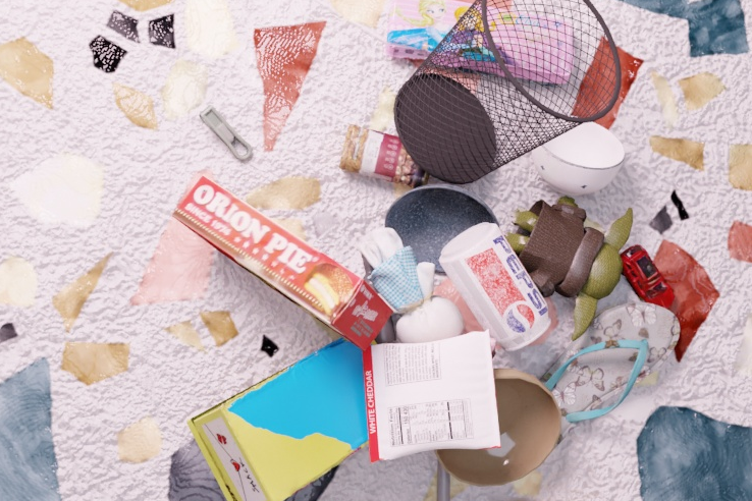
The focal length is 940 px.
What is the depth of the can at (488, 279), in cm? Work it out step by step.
Endpoints: (461, 233), (532, 343)
True size ≈ 15.1 cm
Size in the image = √((532 − 461)² + (343 − 233)²) = 131 px
Distance from the camera = focal length × true size ÷ size in the image = 940 × 15.1 ÷ 131 = 108.4 cm
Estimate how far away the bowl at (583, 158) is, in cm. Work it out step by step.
Endpoints: (542, 179), (618, 139)
True size ≈ 10.5 cm
Size in the image = √((618 − 542)² + (179 − 139)²) = 86 px
Distance from the camera = focal length × true size ÷ size in the image = 940 × 10.5 ÷ 86 = 114.8 cm
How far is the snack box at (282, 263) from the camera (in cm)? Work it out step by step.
Endpoints: (186, 190), (383, 327)
True size ≈ 26.2 cm
Size in the image = √((383 − 186)² + (327 − 190)²) = 240 px
Distance from the camera = focal length × true size ÷ size in the image = 940 × 26.2 ÷ 240 = 102.6 cm
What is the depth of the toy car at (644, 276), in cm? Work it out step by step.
Endpoints: (628, 247), (669, 308)
True size ≈ 9.3 cm
Size in the image = √((669 − 628)² + (308 − 247)²) = 73 px
Distance from the camera = focal length × true size ÷ size in the image = 940 × 9.3 ÷ 73 = 119.8 cm
